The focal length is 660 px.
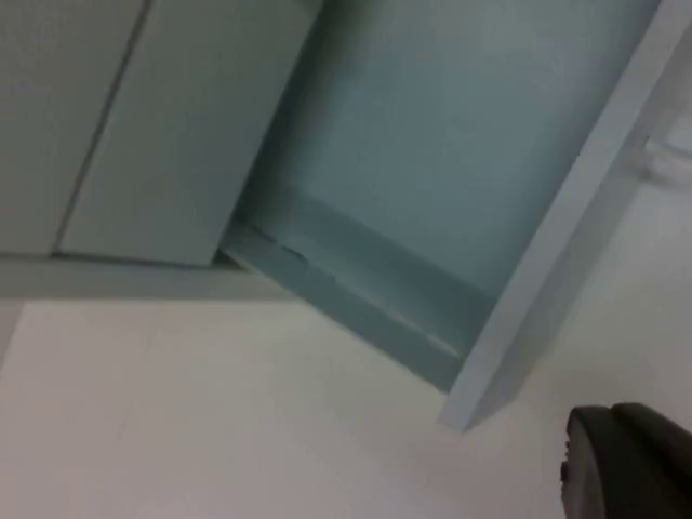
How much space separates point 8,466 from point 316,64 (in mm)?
442

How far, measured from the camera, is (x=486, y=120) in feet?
1.102

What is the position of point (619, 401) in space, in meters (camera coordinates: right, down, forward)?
(0.116, 0.056, 0.290)

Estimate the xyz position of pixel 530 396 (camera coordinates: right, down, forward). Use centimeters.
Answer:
(8.4, 5.8, 31.2)

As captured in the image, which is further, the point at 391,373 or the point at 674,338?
the point at 391,373

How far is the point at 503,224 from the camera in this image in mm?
327

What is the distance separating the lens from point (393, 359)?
10.66 inches

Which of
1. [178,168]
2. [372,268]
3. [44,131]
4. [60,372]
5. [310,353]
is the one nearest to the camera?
[44,131]

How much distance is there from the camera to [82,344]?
0.520m

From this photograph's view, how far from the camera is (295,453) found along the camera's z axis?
1.278 ft

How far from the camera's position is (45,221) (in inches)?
9.01

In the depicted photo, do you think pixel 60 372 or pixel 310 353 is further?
pixel 60 372

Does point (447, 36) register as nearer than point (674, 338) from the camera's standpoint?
No

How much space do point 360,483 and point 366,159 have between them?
17.6 centimetres

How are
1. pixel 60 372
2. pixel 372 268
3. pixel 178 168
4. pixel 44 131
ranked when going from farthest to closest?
pixel 60 372, pixel 372 268, pixel 178 168, pixel 44 131

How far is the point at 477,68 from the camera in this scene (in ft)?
1.106

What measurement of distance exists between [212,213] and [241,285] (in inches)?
1.97

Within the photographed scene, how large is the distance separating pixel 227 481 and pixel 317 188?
19.5 cm

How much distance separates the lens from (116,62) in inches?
8.72

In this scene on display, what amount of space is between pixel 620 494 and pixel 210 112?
21.5cm

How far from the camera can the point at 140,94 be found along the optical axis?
0.767ft

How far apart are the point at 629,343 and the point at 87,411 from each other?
398 mm

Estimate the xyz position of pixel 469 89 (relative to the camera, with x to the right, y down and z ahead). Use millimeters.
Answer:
(61, -93, 339)
